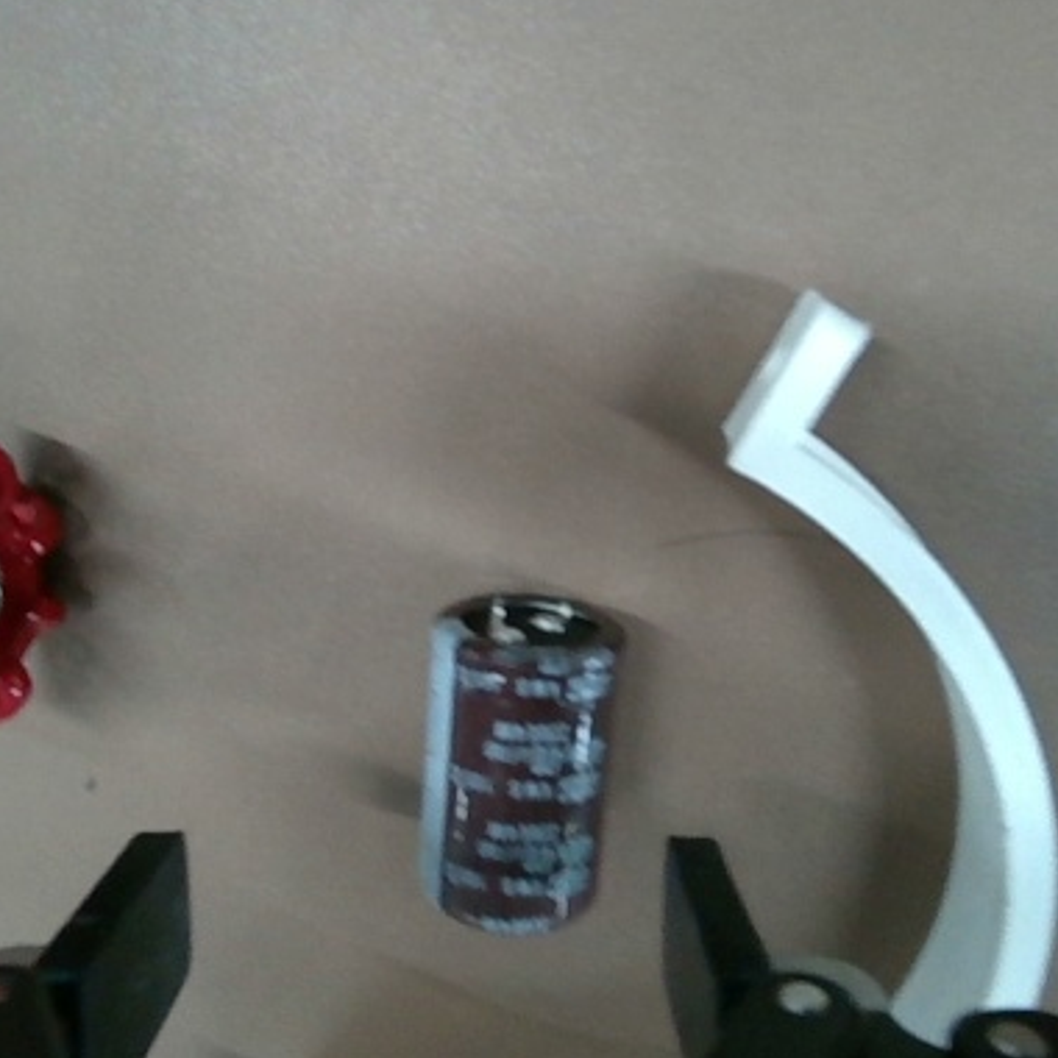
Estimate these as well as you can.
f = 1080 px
If you trim the photo inward from its left edge, which gets cut off first, the white curved bracket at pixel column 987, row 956 or the dark cylindrical capacitor?
A. the white curved bracket
B. the dark cylindrical capacitor
B
Numbering the items starting from the image's right edge, which gets number 1, the dark cylindrical capacitor or the white curved bracket?
A. the dark cylindrical capacitor
B. the white curved bracket
B
Cutting away the image from the bottom up, is the white curved bracket gone before the dark cylindrical capacitor?
A. no
B. yes
B
